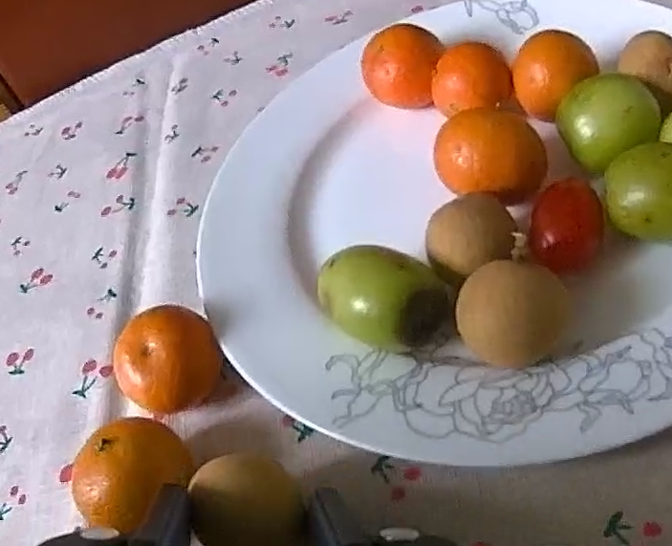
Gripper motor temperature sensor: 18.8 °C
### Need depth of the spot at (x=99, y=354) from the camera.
9.3 in

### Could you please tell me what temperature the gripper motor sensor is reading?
The gripper motor temperature sensor reads 18.8 °C.

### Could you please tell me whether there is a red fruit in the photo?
Yes, there is a red fruit in the photo.

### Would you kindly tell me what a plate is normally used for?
Holding or serving food

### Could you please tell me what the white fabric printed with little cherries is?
A tablecloth

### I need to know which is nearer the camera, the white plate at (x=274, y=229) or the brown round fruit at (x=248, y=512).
the brown round fruit

